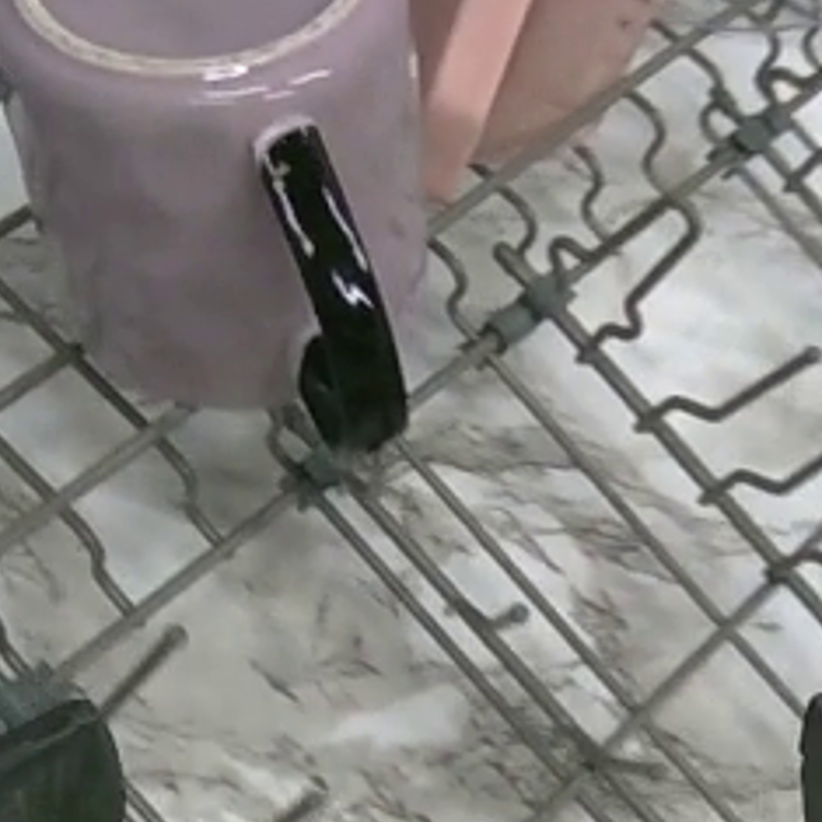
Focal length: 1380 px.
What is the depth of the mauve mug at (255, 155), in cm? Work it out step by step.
Real size ≈ 7.9 cm
Endpoints: (26, 172), (417, 144)
Size in pixels = √((417 − 26)² + (172 − 144)²) = 392 px
Distance from the camera = focal length × real size ÷ size in pixels = 1380 × 7.9 ÷ 392 = 27.8 cm
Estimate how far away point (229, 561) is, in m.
0.386
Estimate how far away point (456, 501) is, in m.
0.412
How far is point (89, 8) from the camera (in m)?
0.257
